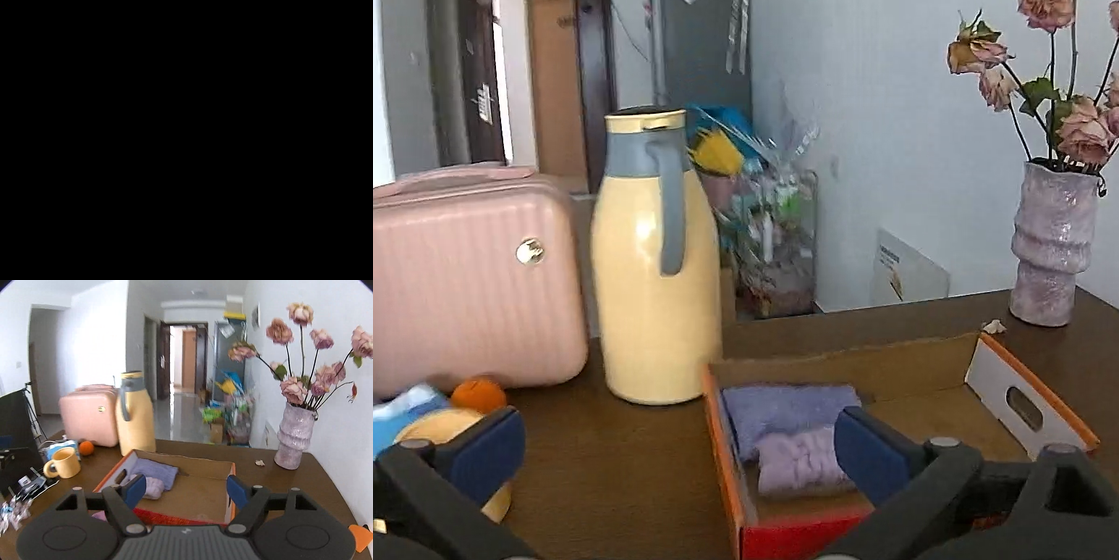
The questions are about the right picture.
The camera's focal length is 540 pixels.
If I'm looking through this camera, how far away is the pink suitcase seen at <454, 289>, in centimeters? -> 54.7 cm
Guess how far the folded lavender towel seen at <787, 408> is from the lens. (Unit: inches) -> 19.9 in
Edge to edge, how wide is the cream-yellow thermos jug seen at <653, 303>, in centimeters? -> 13.4 cm
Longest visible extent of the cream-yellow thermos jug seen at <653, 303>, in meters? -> 0.314 m
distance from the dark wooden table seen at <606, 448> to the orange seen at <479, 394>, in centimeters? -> 14.7 cm
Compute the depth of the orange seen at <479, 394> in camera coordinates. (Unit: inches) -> 21.1 in
